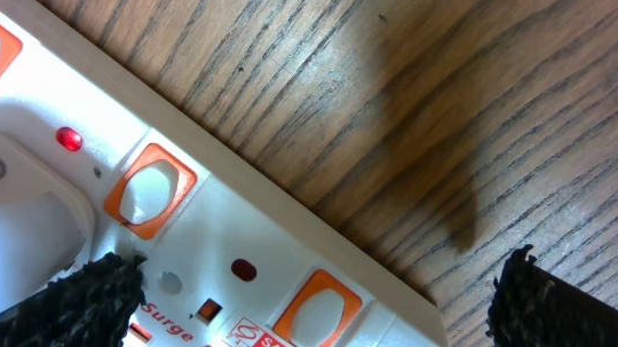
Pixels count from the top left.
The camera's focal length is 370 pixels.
Question: distance left right from fingers to the white plastic power strip?
Answer: Left by 65mm

Question: What is the forward (approach-axis) distance from the jaw tips to the white plastic power strip?
Answer: 18mm

Question: What's the end-effector-frame vertical offset between the gripper's line and the white plastic power strip?
Answer: Up by 44mm

